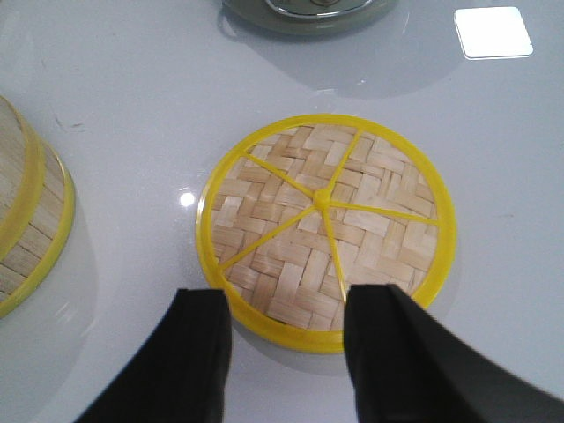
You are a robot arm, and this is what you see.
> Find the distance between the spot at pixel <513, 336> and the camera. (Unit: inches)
It's 13.2 in away.
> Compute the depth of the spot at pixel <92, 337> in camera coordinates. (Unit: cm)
35.4 cm from the camera.
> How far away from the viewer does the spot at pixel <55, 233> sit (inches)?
Maybe 14.9 in.
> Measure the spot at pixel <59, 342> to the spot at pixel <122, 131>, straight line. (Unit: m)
Estimated: 0.212 m.
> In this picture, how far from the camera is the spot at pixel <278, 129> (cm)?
I'd estimate 41.9 cm.
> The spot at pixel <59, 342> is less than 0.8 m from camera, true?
Yep
